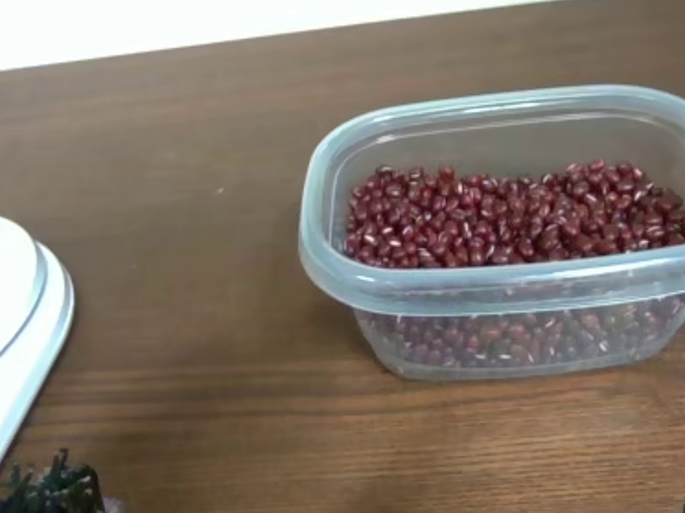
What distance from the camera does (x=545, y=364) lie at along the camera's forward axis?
0.734ft

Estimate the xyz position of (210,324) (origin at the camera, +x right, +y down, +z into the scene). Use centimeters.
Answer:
(-6.2, 3.3, 29.3)

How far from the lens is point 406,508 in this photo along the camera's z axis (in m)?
0.205

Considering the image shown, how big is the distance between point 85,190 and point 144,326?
5.93 inches

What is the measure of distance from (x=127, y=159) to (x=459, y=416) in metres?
0.307

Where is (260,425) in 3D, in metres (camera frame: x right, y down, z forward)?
(-0.033, 0.069, 0.243)

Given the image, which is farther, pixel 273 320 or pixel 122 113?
pixel 122 113

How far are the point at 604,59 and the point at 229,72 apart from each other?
0.300 m

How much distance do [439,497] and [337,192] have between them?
0.124m

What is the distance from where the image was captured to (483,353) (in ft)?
0.717

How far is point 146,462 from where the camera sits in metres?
0.241

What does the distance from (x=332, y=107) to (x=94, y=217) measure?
0.581ft

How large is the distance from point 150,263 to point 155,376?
0.272ft

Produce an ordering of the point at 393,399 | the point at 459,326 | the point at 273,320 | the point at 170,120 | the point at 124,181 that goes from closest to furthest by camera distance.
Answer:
the point at 459,326
the point at 393,399
the point at 273,320
the point at 124,181
the point at 170,120

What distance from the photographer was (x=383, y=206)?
256mm

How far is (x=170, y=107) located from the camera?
484mm

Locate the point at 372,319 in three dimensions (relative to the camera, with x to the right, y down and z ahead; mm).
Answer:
(11, 22, 210)

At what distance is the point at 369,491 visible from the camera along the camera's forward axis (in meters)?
0.213

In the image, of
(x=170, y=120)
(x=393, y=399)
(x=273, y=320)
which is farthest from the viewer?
(x=170, y=120)

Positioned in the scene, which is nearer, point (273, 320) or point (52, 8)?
point (273, 320)

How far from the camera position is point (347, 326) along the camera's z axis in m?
0.276

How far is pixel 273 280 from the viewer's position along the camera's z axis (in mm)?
309

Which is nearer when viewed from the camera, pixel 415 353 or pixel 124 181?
pixel 415 353
